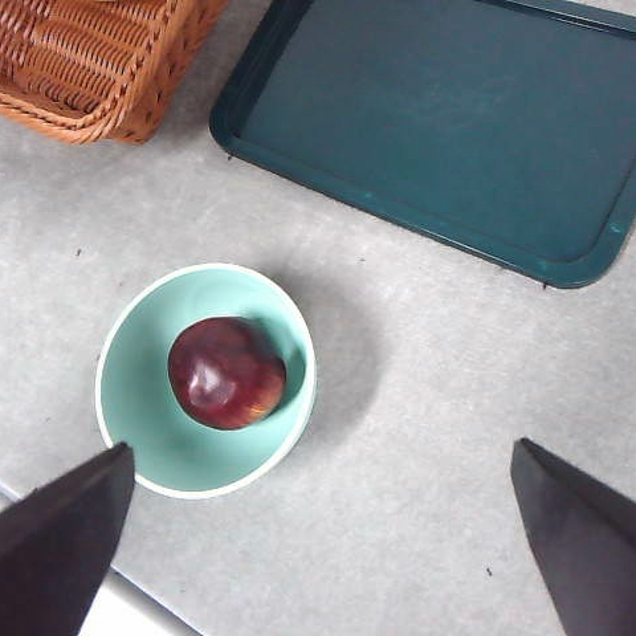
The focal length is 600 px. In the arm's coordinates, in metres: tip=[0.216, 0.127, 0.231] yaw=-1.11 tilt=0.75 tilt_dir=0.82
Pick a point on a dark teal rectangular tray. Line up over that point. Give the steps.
Dark teal rectangular tray: pixel (472, 119)
Spot straight below the gripper: (442, 495)
Offset right in the image ≈ 0.030 m
Offset up in the image ≈ 0.216 m
Image right, in the arm's axes = (cos(yaw), sin(yaw)) = (cos(-1.11), sin(-1.11)) = (0.445, -0.896)
Image up, in the arm's axes = (-sin(yaw), cos(yaw)) = (0.896, 0.445)
Move = offset right × image right + offset up × image up = 0.030 × (0.445, -0.896) + 0.216 × (0.896, 0.445) = (0.207, 0.069) m
Goal = tip + move = (0.216, 0.127) + (0.207, 0.069) = (0.423, 0.196) m
Length of the move = √(0.207² + 0.069²) = 0.218 m
Lined up to begin with (within 0.02 m)? 0.218 ≥ 0.02, so no
